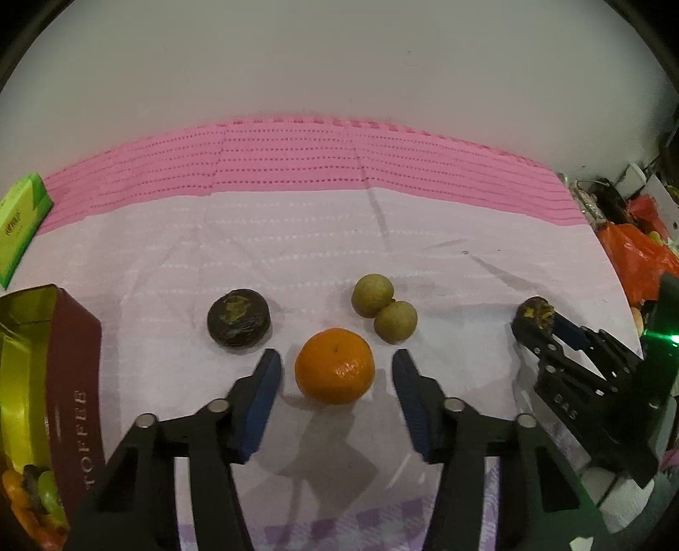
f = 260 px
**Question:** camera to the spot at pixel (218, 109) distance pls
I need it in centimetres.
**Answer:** About 24.5 centimetres.

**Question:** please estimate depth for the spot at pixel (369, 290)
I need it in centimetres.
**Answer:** Roughly 15.1 centimetres.

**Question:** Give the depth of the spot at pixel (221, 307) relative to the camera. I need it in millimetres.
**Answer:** 129 millimetres from the camera.

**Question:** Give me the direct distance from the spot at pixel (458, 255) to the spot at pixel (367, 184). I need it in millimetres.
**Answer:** 104 millimetres or so.

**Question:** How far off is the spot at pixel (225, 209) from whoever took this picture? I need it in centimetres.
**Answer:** That's 19.0 centimetres.

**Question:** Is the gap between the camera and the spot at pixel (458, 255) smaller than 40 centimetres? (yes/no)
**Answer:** yes

